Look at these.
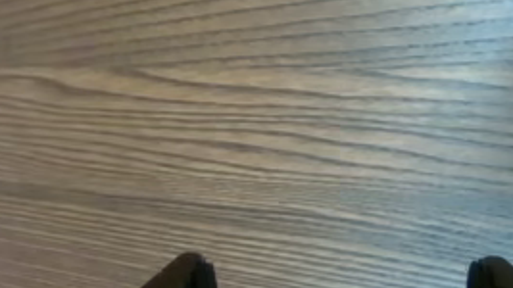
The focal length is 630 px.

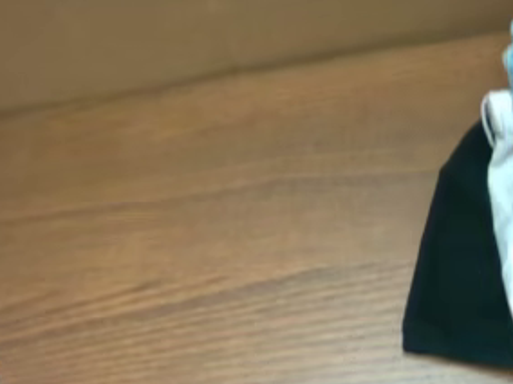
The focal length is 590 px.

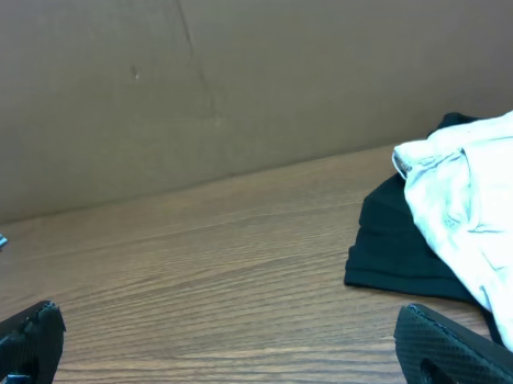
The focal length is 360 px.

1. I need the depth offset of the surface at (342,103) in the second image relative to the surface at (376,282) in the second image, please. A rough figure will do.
5 inches
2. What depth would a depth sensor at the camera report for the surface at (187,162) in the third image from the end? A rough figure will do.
14 inches
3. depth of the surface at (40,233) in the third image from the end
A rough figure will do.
16 inches
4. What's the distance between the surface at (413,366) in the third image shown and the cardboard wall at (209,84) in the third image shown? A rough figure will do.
21 inches
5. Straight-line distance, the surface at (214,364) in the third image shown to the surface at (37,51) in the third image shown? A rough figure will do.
21 inches
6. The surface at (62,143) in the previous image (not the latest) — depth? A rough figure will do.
27 inches
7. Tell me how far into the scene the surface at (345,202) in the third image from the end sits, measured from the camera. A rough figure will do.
12 inches
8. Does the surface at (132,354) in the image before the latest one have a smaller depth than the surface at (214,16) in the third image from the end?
no
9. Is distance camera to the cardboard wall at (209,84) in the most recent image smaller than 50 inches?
yes
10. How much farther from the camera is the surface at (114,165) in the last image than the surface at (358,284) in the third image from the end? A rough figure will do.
13 inches
